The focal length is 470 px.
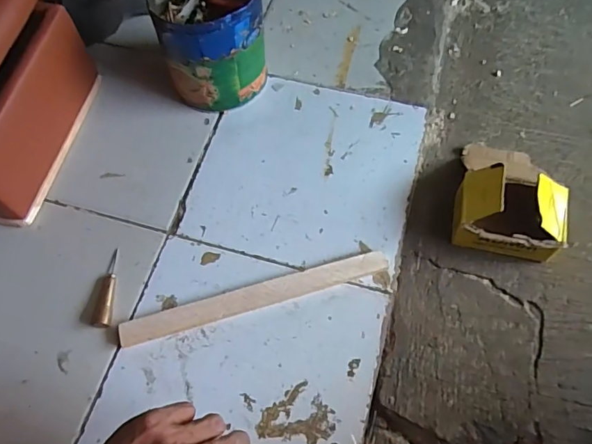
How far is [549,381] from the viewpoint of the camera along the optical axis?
0.532 m

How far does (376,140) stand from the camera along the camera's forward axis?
67.1 centimetres

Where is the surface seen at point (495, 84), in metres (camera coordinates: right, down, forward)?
(0.306, -0.211, 0.738)

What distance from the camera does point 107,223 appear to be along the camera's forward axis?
2.009 ft

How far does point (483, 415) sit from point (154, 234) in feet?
1.450

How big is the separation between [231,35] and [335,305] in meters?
0.365

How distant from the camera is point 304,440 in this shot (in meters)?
0.496

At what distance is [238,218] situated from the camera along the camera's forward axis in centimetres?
61.5

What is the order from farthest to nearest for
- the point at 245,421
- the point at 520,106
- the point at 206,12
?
1. the point at 520,106
2. the point at 206,12
3. the point at 245,421

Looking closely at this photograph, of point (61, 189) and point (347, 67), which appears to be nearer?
point (61, 189)

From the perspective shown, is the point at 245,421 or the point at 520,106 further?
the point at 520,106

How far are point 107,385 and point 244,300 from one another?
0.182m

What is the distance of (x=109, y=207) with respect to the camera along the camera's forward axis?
24.49 inches

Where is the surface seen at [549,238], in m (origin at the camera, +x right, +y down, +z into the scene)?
(0.290, 0.019, 0.555)

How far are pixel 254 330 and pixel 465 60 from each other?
544mm

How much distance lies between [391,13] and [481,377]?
1.895ft

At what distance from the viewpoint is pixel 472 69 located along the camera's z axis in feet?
2.474

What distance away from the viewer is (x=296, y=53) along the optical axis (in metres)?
0.751

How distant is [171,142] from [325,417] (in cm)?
42.4

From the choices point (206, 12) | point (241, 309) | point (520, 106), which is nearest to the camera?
point (241, 309)

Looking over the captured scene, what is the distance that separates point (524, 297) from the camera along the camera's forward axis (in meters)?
0.577

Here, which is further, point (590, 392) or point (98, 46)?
point (98, 46)

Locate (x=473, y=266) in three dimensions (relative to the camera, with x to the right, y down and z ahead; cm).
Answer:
(22.1, 5.6, 59.9)
